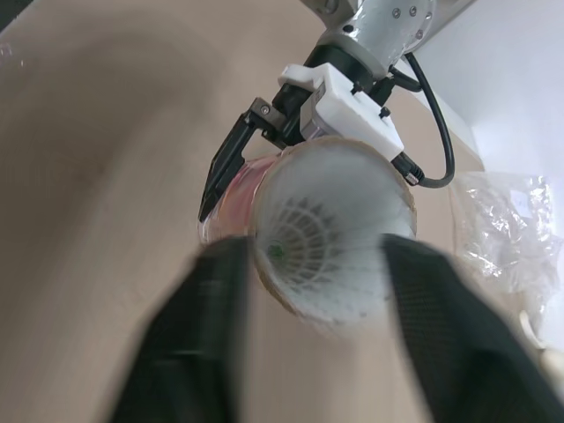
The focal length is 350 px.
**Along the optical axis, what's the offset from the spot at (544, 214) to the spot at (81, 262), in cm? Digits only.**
-40.3

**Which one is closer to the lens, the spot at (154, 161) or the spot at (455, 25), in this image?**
spot at (154, 161)

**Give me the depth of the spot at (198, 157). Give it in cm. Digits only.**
26.8

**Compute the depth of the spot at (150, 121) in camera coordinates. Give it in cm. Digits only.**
25.3

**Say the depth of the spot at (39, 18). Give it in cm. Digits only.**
23.1

